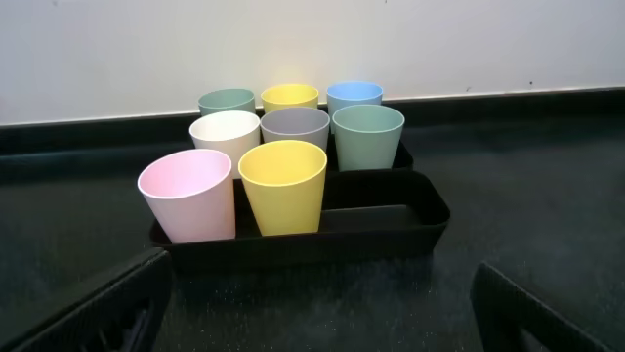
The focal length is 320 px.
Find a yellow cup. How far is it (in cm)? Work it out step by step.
Position in the image: (283, 165)
Endpoints: (281, 141), (287, 233)
Size in pixels = sqrt((287 - 281)**2 + (233 - 141)**2) = 92 px
Actual size ~ 8.5 cm
Distance from the camera = focal length * actual size / size in pixels = 320 * 8.5 / 92 = 29.6 cm
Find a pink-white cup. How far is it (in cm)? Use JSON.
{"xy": [186, 181], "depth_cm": 28.6}
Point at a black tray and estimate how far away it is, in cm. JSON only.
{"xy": [385, 210], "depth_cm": 33.7}
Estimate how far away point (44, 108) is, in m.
0.464
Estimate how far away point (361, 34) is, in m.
0.438
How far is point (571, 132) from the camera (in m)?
0.486
